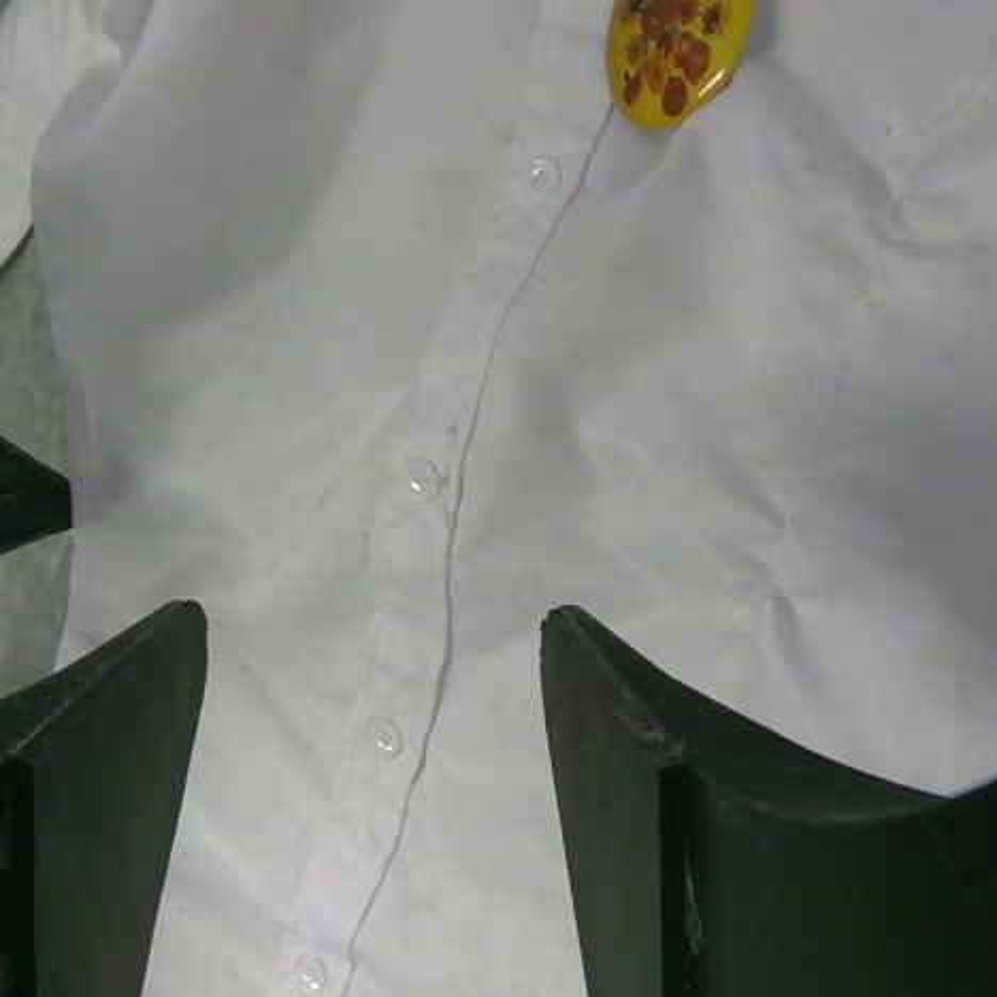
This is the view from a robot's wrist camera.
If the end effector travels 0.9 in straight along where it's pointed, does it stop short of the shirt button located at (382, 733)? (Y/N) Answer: Y
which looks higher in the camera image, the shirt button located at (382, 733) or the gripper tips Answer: the gripper tips
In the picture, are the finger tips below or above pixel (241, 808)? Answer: above
